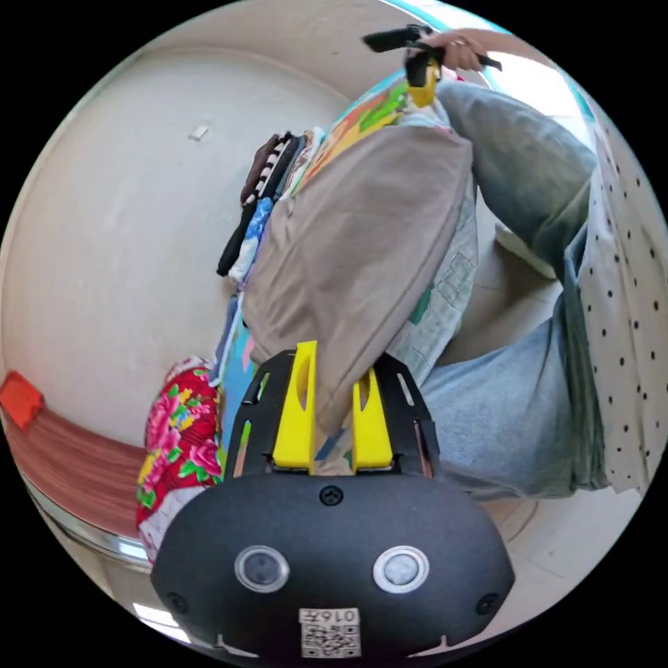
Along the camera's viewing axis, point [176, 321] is 102 centimeters out.
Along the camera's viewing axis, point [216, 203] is 91 centimeters out.
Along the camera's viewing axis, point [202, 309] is 111 centimeters out.
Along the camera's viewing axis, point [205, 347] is 119 centimeters out.
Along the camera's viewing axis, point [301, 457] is 6 centimeters out.
